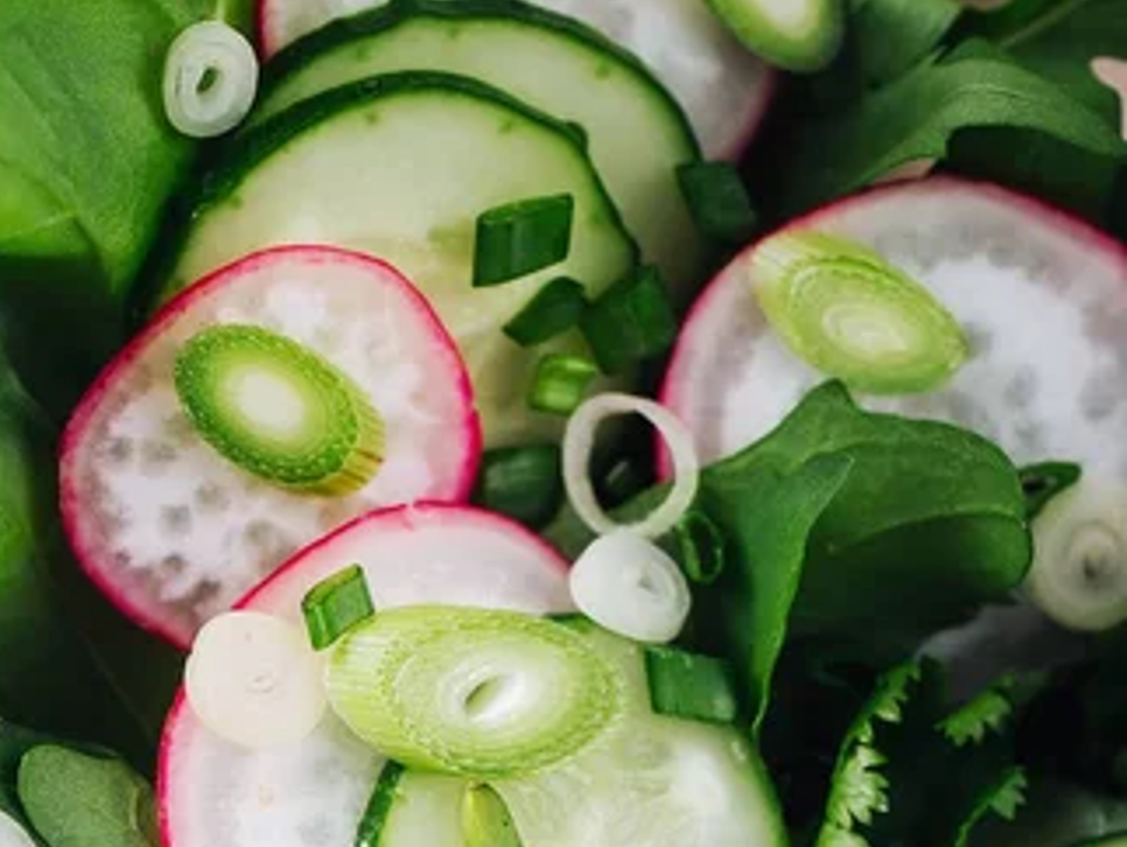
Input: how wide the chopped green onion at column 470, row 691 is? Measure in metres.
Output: 0.014 meters
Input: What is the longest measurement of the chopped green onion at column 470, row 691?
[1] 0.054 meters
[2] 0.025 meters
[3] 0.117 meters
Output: [2]
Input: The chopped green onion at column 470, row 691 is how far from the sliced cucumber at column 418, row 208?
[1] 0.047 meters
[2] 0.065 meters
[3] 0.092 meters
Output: [1]
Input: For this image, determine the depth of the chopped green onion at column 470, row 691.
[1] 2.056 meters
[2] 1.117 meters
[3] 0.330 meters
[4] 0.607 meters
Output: [3]
